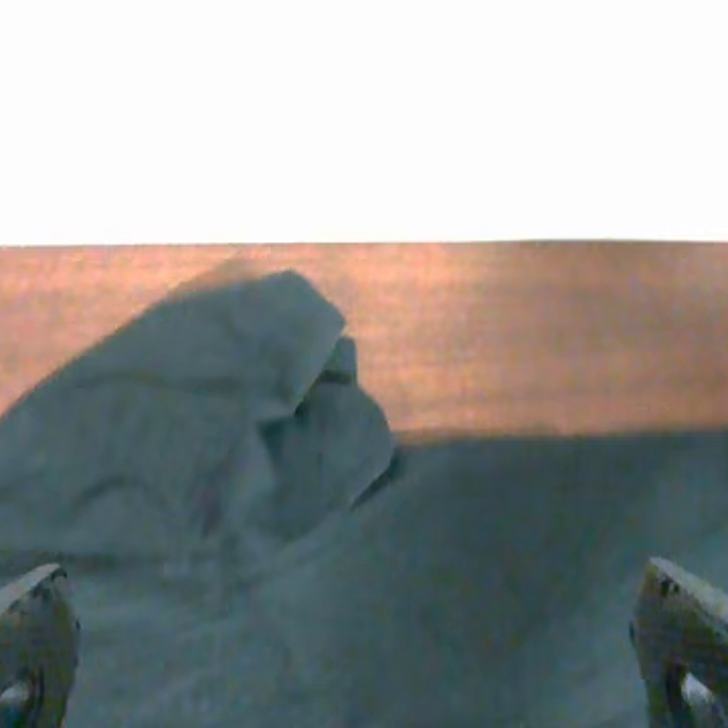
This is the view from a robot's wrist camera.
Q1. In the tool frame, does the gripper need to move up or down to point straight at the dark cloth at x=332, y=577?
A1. down

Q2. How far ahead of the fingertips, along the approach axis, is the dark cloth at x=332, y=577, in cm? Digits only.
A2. 18.1

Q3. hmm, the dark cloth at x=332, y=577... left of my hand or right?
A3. left

